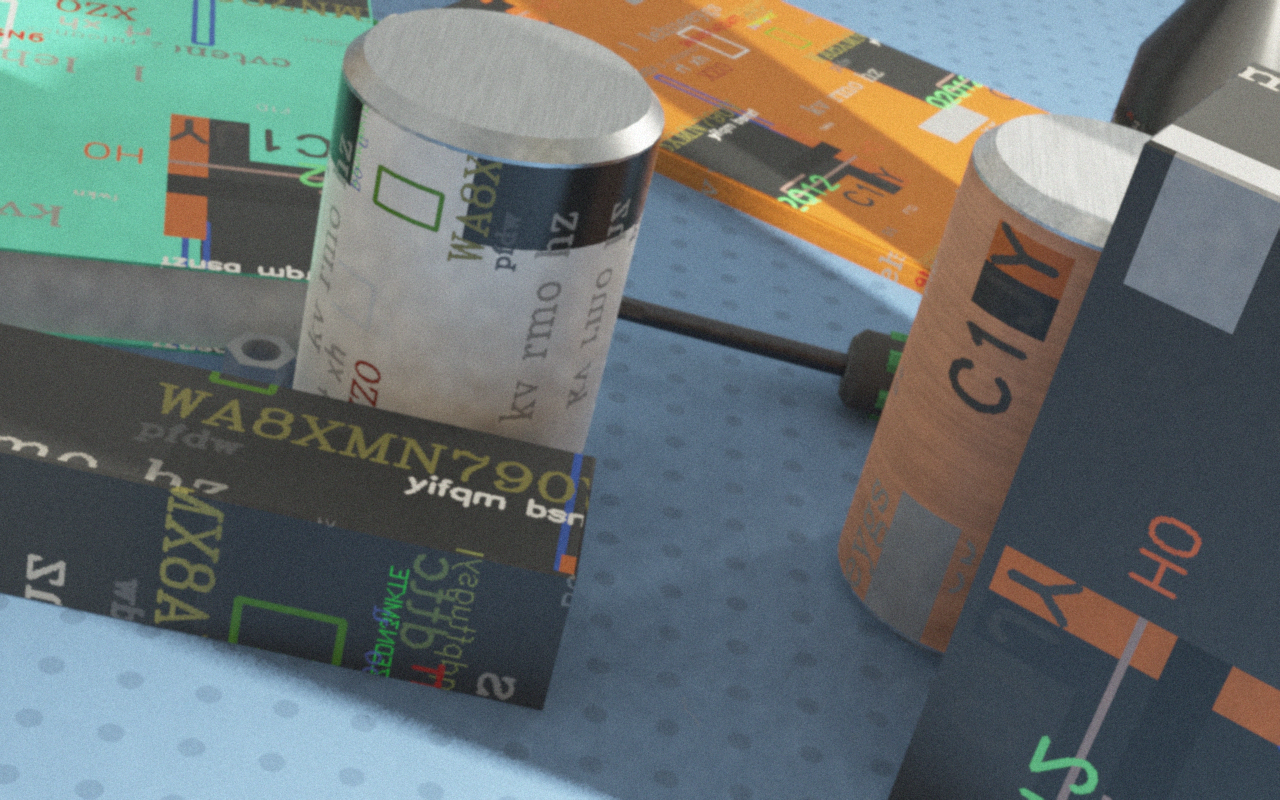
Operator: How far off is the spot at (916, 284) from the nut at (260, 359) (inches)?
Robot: about 8.9 inches
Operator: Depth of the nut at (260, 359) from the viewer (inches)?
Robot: about 20.8 inches
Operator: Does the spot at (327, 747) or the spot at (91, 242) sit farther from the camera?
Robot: the spot at (91, 242)
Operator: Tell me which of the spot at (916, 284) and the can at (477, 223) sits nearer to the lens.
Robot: the can at (477, 223)
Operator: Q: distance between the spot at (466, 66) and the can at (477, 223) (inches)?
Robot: about 1.6 inches
